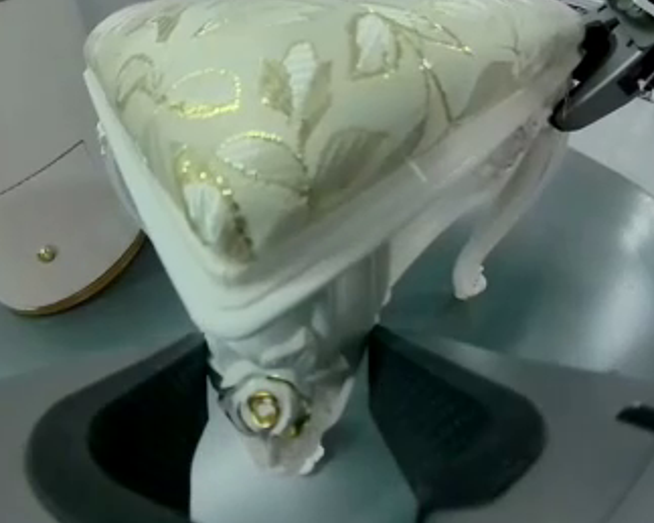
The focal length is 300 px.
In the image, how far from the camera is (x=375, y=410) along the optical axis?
10.2 cm

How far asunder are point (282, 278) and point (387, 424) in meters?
0.07

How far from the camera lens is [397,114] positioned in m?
0.06

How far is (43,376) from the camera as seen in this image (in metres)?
0.05

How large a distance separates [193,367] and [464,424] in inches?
2.69

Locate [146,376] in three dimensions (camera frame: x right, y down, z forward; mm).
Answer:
(-40, 28, 63)

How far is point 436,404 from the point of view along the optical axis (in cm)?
7.5

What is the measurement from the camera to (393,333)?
94mm

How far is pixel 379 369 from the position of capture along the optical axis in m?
0.10

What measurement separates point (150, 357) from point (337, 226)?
5.6cm

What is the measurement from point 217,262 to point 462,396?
2.32 inches

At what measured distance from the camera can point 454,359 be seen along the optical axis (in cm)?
7.5

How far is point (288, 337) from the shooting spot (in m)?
0.08

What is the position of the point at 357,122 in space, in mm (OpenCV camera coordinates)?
(7, -27, 57)

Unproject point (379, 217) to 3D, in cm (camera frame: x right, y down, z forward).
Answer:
(1.2, -0.9, 6.8)

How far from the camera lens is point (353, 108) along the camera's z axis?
56 mm
